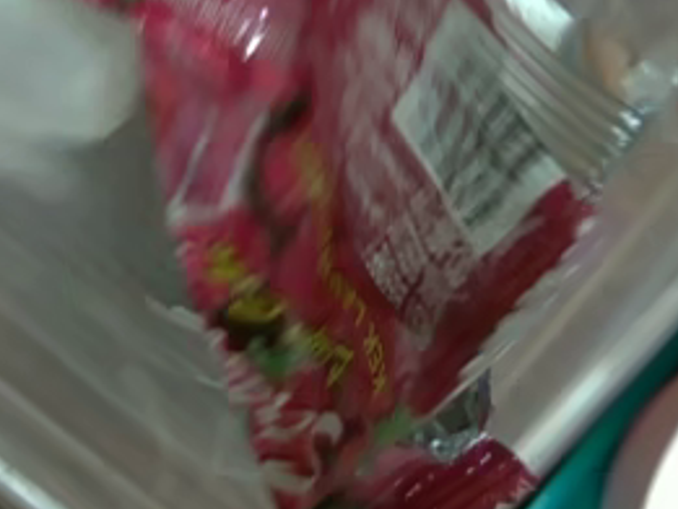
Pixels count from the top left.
Query: Say the depth of the spot at <201, 367>. Measure in millimeters. Format: JSON
Result: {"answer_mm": 199}
Query: Say the depth of the spot at <107, 146>. Measure in millimeters. Format: JSON
Result: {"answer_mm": 197}
Query: Say the depth of the spot at <167, 463>. Measure in millimeters. Format: JSON
Result: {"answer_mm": 201}
Query: Say the depth of the spot at <645, 429>. Measure in millimeters. Format: JSON
Result: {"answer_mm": 191}
